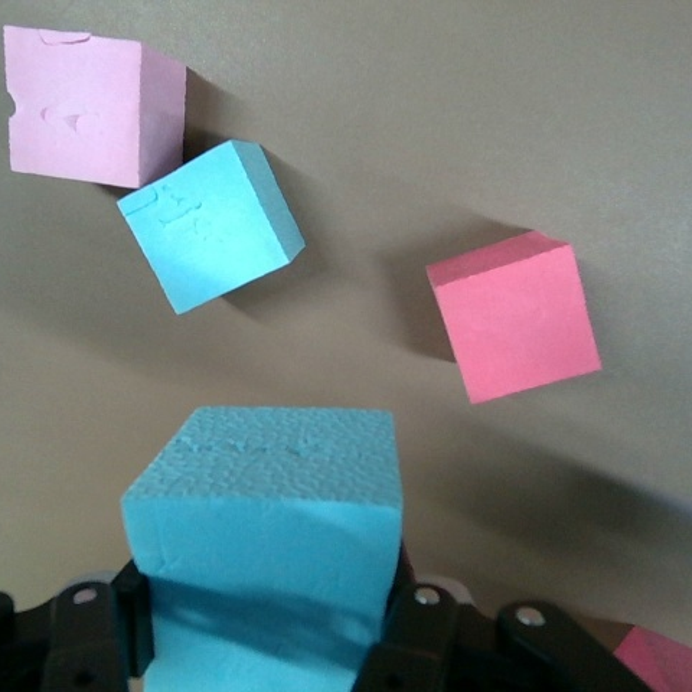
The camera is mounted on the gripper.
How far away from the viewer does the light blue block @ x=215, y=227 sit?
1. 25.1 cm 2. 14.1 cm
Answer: 1. 25.1 cm
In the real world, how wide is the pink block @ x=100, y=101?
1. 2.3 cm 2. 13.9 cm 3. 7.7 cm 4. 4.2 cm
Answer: 3. 7.7 cm
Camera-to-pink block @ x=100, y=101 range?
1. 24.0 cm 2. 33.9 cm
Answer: 1. 24.0 cm
